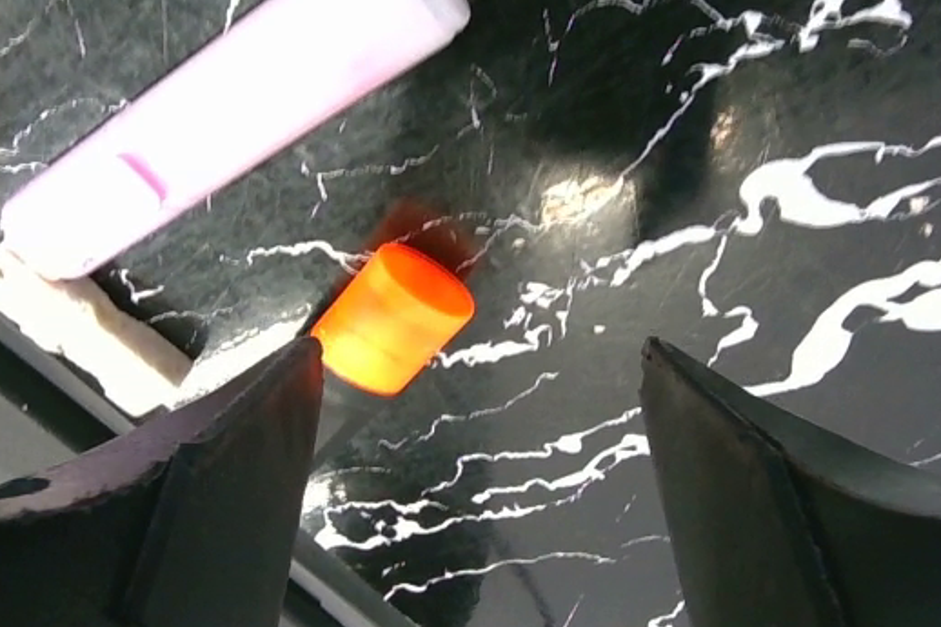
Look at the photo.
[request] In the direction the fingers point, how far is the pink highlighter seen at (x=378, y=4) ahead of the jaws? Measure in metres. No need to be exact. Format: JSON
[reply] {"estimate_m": 0.03}
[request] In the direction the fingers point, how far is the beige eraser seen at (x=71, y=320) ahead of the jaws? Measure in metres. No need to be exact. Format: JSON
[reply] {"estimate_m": 0.02}
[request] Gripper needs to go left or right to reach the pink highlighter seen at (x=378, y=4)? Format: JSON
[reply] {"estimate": "left"}
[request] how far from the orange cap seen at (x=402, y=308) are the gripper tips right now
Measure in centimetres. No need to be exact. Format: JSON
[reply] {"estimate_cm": 2}
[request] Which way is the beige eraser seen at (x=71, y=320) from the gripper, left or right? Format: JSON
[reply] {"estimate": "left"}
